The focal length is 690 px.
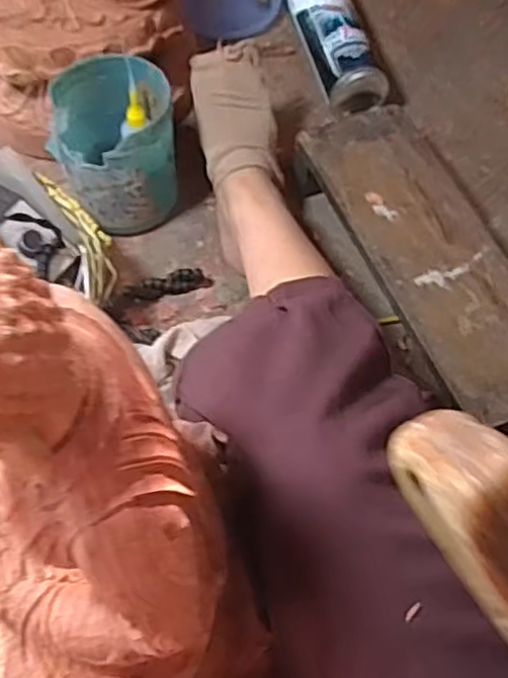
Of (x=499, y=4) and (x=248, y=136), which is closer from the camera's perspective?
(x=248, y=136)

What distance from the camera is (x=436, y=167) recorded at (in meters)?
0.653

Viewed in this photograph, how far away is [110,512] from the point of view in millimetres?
225

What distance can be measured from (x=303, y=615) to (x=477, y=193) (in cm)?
53.6

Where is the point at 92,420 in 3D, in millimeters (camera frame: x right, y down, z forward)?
(-54, 27, 229)

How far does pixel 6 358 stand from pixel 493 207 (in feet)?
2.074

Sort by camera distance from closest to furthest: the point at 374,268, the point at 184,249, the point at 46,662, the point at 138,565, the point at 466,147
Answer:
the point at 138,565 < the point at 46,662 < the point at 374,268 < the point at 184,249 < the point at 466,147

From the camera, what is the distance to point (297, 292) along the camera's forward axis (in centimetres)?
43.9

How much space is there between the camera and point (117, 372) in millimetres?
243

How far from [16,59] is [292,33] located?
0.328 metres

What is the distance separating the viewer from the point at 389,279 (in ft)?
1.946

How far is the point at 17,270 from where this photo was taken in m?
0.192

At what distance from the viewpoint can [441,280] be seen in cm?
59.4

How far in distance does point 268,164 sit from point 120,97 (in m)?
0.152

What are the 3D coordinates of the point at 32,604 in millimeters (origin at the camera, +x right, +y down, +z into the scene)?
(-104, 125, 312)

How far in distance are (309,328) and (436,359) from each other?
0.640 ft

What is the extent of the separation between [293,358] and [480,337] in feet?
0.801

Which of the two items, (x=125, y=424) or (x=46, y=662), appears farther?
(x=46, y=662)

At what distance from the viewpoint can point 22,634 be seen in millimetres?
312

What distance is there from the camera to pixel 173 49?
74.4 cm

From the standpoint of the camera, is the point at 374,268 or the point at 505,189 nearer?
the point at 374,268

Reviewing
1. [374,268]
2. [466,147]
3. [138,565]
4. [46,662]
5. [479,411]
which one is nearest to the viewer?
[138,565]

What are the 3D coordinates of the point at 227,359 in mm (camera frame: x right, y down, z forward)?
(-16, 13, 409)
